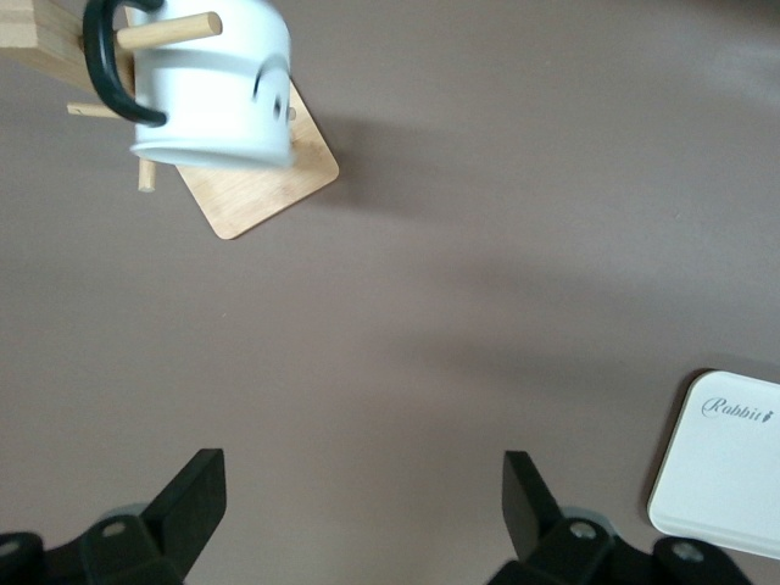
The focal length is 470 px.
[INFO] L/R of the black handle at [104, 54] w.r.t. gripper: left
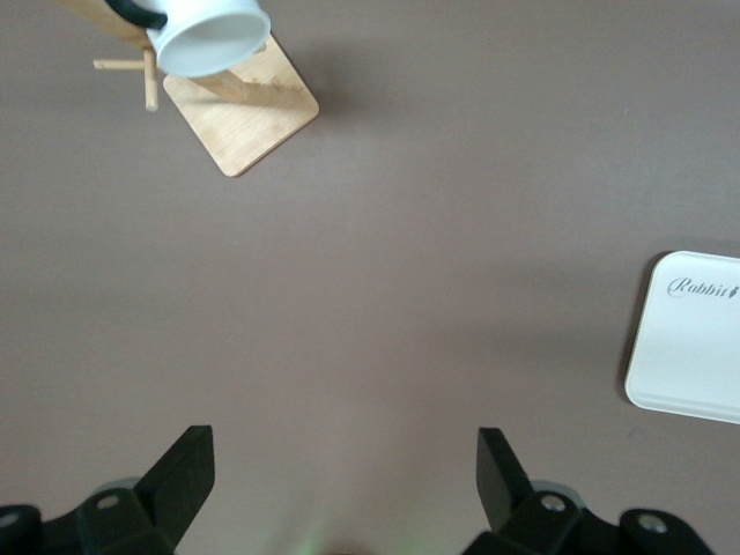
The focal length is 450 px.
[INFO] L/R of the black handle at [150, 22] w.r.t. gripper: left
